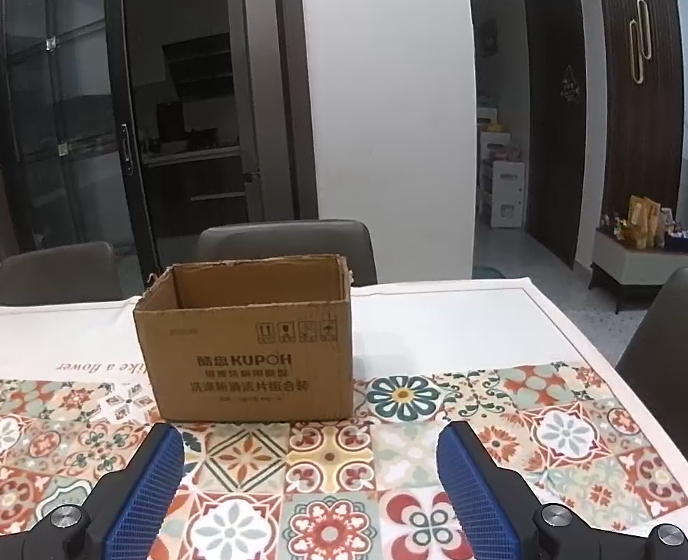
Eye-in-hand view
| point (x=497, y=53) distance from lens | 3366 millimetres |
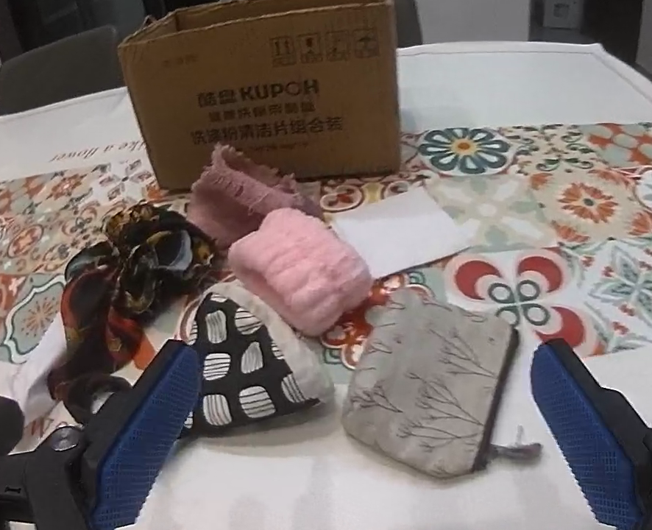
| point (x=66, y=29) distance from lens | 1502 millimetres |
